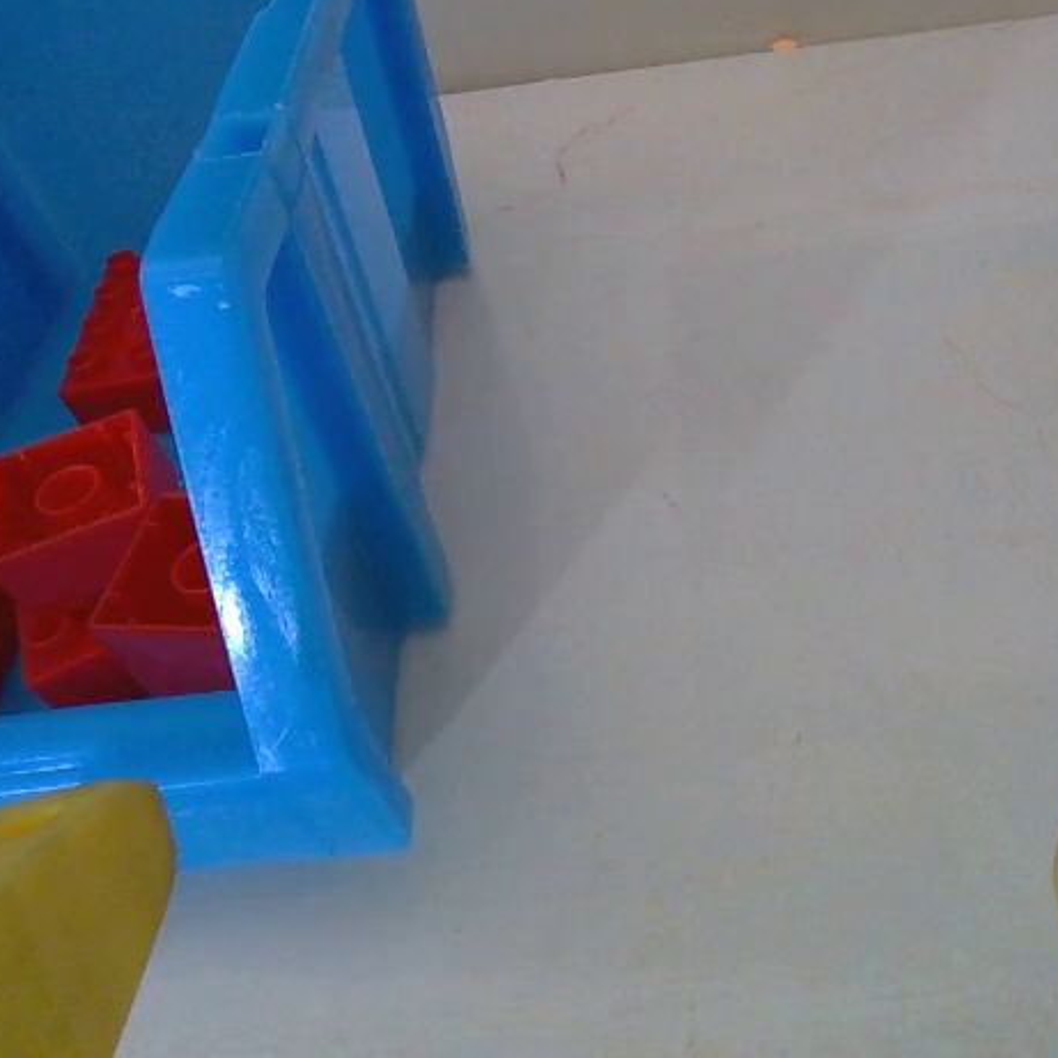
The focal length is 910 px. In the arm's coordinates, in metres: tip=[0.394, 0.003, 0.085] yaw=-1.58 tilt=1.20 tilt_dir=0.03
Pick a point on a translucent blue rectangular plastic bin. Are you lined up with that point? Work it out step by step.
Translucent blue rectangular plastic bin: at (228, 115)
Going straight down, the gripper lands at: (658, 1006)
Offset right in the picture: about -0.052 m
Offset up in the picture: about 0.089 m
Picture right, in the arm's axes = (cos(yaw), sin(yaw)) = (cos(-1.58), sin(-1.58)) = (-0.009, -1.000)
Picture up, in the arm's axes = (-sin(yaw), cos(yaw)) = (1.000, -0.009)
Move = offset right * picture right + offset up * picture up = -0.052 * (-0.009, -1.000) + 0.089 * (1.000, -0.009) = (0.089, 0.051) m
Goal = tip + move = (0.394, 0.003) + (0.089, 0.051) = (0.483, 0.054) m
Length of the move = sqrt(0.089^2 + 0.051^2) = 0.103 m
Lined up (within 0.02 m)? 0.103 >= 0.02, so no
